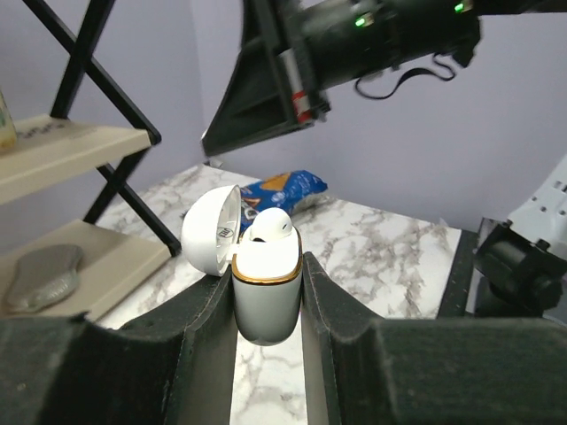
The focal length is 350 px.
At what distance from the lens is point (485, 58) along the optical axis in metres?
0.592

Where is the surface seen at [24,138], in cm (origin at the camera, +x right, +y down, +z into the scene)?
(-37.6, -11.2, 49.3)

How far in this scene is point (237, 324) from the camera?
116 mm

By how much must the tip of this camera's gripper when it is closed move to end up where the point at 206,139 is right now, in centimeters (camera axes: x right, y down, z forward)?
(-5.6, -7.9, 12.3)

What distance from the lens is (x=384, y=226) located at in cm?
70.8

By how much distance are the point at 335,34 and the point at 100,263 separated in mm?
512

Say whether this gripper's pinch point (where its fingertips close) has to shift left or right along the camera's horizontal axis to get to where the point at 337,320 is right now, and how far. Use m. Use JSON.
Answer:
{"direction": "right", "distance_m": 0.018}

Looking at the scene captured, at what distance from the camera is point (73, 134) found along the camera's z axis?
19.67 inches

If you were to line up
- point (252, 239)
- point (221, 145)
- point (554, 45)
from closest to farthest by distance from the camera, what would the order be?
point (252, 239), point (221, 145), point (554, 45)

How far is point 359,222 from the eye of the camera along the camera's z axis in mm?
722

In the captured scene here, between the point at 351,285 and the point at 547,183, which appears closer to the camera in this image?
the point at 547,183

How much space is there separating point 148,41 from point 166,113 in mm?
166

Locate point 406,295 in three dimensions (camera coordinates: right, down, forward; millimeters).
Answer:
(185, 121, 533)

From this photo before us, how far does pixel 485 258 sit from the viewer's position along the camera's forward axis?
1.392ft

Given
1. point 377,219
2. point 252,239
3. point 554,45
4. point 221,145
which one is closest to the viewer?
point 252,239

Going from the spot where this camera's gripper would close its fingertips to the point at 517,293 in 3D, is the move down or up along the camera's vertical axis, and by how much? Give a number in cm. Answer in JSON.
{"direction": "down", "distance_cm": 6.9}

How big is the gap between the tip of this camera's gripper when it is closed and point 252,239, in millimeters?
22

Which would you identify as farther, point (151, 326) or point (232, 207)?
point (232, 207)

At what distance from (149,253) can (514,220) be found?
1.729 ft

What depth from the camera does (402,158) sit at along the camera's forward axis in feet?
2.434

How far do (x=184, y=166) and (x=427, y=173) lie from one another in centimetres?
63.0

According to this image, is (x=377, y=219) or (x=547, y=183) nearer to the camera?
(x=547, y=183)

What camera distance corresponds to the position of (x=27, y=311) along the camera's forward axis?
464 mm

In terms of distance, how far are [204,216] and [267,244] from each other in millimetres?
25

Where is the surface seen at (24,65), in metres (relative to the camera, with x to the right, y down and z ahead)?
(-0.436, -0.253, 0.573)

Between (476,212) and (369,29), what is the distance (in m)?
0.611

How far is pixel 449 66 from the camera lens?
0.620 metres
